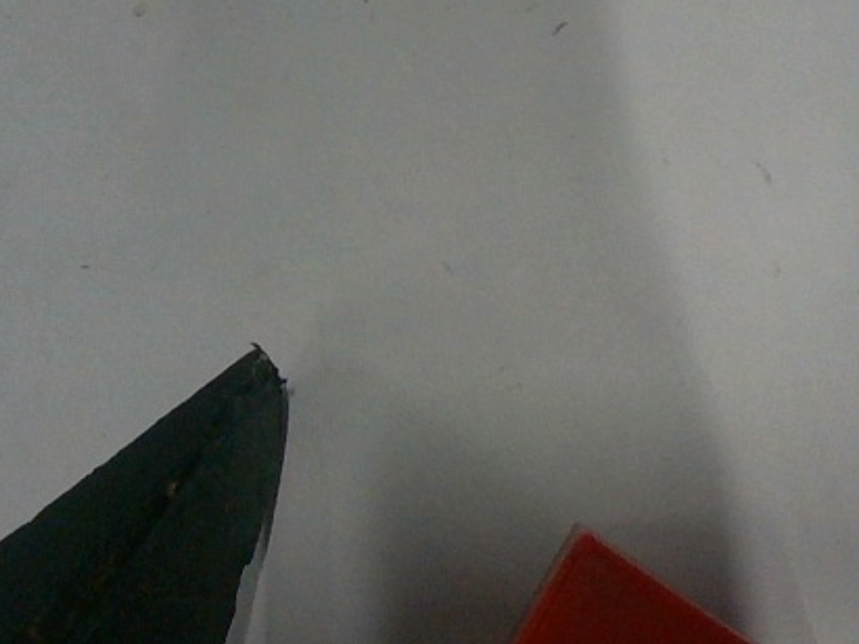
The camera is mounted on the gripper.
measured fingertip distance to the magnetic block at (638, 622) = 3.1 centimeters.
